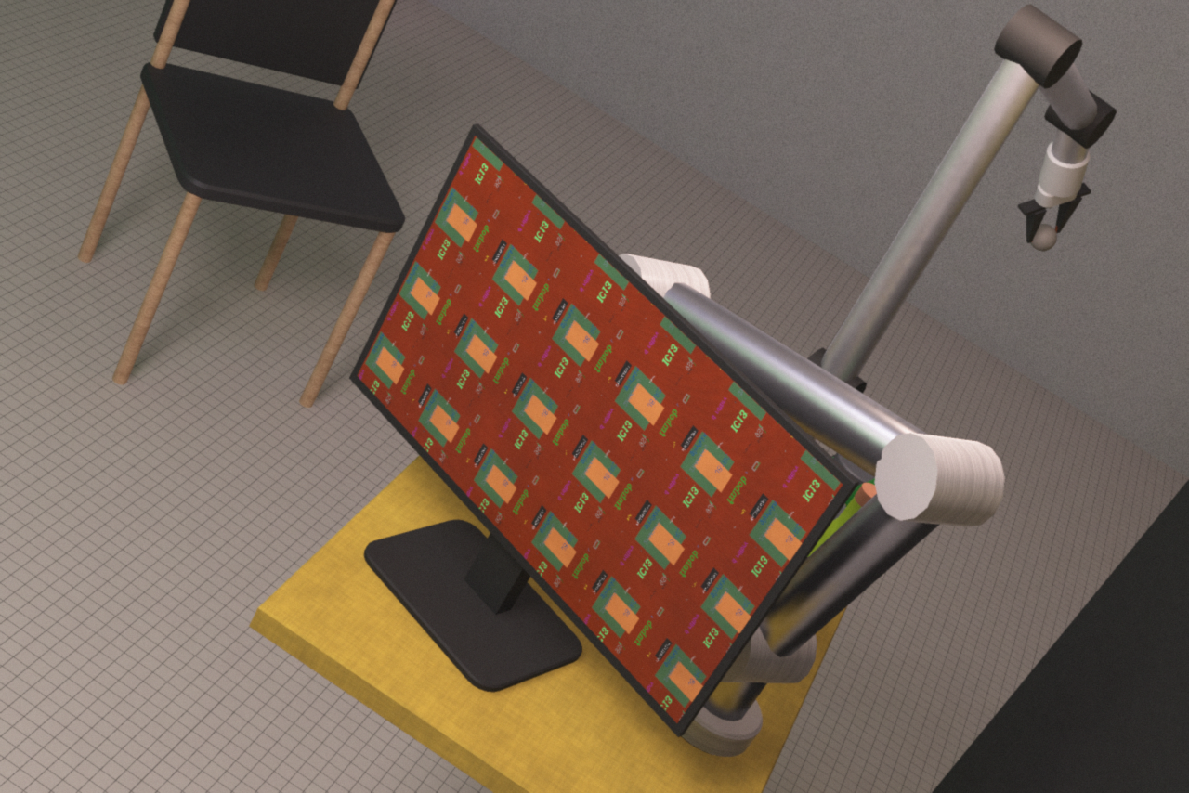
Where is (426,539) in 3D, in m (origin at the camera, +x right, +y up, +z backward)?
(-0.183, -0.155, -1.960)

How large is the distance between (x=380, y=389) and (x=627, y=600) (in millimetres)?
384

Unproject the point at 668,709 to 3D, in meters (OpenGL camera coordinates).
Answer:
(0.072, -0.308, -1.765)

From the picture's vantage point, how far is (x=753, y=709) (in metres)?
1.94

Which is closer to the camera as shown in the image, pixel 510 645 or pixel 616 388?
pixel 616 388

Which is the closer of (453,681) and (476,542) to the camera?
(453,681)

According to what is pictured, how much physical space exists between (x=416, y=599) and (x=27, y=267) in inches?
75.42

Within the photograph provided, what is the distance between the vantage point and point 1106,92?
16.194 ft

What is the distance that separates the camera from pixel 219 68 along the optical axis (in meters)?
4.52

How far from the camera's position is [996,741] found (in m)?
2.50

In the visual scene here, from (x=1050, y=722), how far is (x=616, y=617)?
76.0 centimetres

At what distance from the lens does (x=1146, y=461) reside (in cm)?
523.4

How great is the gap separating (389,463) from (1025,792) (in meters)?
1.67

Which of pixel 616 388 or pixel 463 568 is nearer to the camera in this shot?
pixel 616 388

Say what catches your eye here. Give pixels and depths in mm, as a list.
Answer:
- ball [1044,238]: 2617 mm

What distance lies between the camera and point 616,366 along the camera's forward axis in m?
1.75

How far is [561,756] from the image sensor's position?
5.904 feet

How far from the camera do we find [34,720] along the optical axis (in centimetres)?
263.1
